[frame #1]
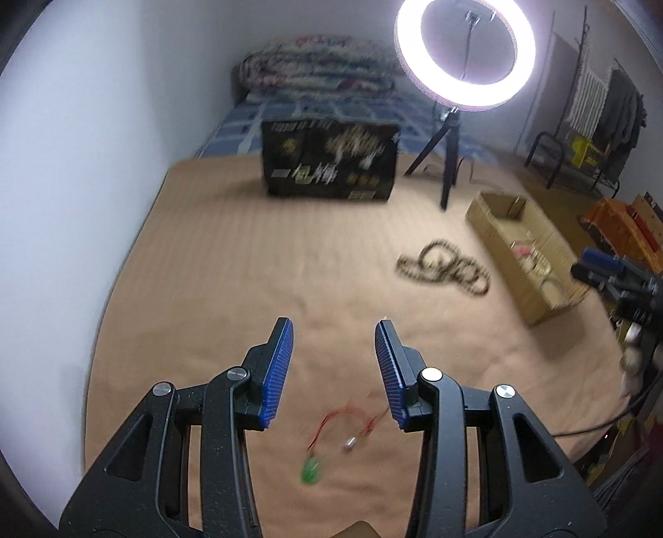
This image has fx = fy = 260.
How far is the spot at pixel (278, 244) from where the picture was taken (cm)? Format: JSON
{"estimate_cm": 38.0}
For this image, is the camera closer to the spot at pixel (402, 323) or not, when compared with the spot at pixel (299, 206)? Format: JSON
{"estimate": true}
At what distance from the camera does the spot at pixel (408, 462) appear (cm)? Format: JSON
{"estimate_cm": 19.7}
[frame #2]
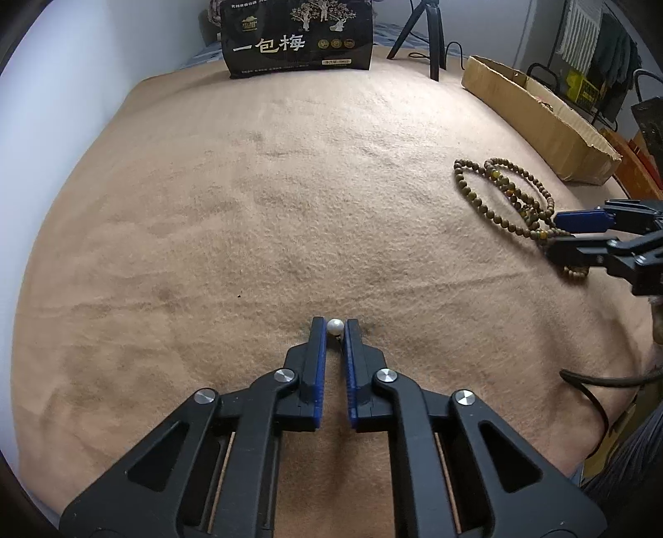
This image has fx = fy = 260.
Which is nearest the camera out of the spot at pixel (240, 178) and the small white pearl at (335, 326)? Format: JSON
{"estimate": "small white pearl at (335, 326)"}
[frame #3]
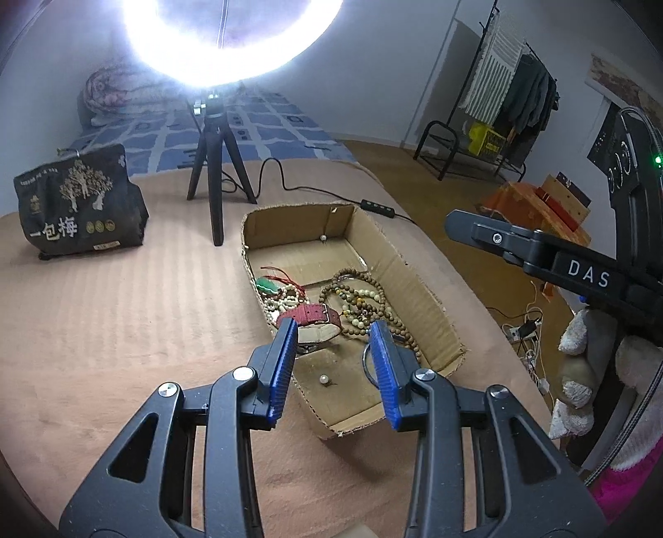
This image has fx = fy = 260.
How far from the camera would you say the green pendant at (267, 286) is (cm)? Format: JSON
{"estimate_cm": 28.7}
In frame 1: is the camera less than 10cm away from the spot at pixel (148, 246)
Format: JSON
{"estimate": false}
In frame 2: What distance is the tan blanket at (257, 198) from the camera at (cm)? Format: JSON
{"estimate_cm": 16.5}
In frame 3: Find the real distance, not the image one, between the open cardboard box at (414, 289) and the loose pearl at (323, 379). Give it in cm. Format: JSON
{"estimate_cm": 14.8}
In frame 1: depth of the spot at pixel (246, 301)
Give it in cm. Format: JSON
{"estimate_cm": 31.3}
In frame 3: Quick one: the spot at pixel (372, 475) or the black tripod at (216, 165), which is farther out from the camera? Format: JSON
{"estimate": "black tripod at (216, 165)"}
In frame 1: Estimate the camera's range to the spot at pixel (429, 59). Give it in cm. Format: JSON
{"estimate_cm": 30.5}
